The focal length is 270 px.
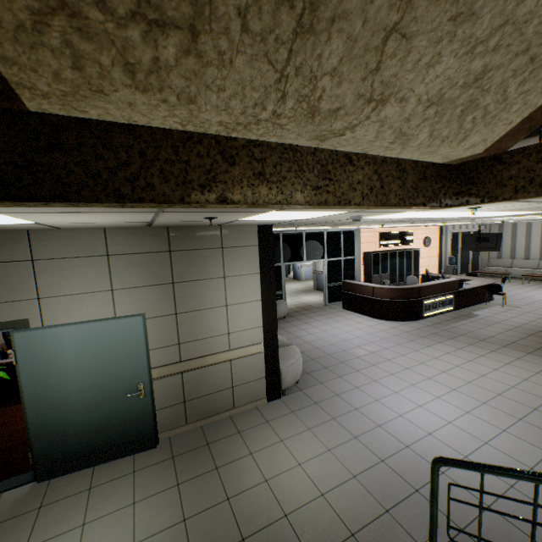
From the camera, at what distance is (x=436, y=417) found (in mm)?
4453

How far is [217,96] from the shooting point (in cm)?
92

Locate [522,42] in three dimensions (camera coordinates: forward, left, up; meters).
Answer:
(1.05, -0.98, 0.89)

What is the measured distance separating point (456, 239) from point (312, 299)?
10.0m

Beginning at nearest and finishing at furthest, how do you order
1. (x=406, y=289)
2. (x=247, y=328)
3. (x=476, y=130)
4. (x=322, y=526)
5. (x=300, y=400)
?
(x=476, y=130) → (x=322, y=526) → (x=247, y=328) → (x=300, y=400) → (x=406, y=289)

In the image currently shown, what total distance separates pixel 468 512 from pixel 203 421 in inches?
144

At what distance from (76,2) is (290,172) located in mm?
934

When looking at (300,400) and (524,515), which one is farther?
(300,400)

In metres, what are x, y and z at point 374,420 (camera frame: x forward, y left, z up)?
(4.45, -1.70, -2.45)

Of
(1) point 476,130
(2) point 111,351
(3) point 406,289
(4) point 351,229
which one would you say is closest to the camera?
(1) point 476,130

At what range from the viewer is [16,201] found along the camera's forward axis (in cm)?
92

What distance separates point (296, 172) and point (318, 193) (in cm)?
17

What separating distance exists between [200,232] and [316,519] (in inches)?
154

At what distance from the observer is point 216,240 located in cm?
441

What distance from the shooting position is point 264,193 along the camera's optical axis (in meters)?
1.32

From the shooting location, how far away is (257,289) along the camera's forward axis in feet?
15.8

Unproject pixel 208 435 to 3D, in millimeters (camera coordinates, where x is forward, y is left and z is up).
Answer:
(4281, 983, -2602)

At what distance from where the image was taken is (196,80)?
2.79 ft

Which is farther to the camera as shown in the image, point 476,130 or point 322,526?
point 322,526

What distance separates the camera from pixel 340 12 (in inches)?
31.2

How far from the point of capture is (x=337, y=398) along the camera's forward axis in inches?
201

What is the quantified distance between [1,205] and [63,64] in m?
0.57

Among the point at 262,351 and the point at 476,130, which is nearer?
the point at 476,130
